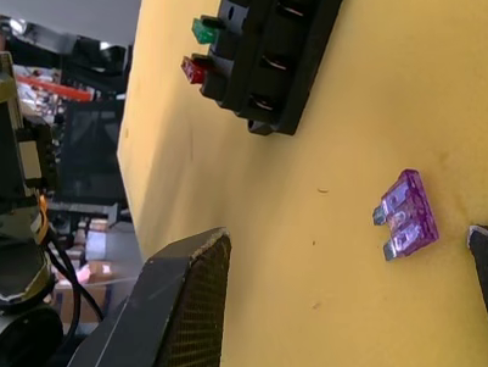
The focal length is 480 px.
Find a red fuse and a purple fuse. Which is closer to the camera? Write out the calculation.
Red fuse: pixel (191, 70), depth ~ 17.1 cm
Purple fuse: pixel (405, 213), depth ~ 11.5 cm
Comparison: 11.5 < 17.1
Closer to the camera: purple fuse
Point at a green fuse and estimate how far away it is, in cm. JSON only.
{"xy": [207, 32], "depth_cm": 16.4}
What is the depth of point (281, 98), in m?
0.171
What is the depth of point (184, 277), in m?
0.073
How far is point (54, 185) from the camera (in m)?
0.241
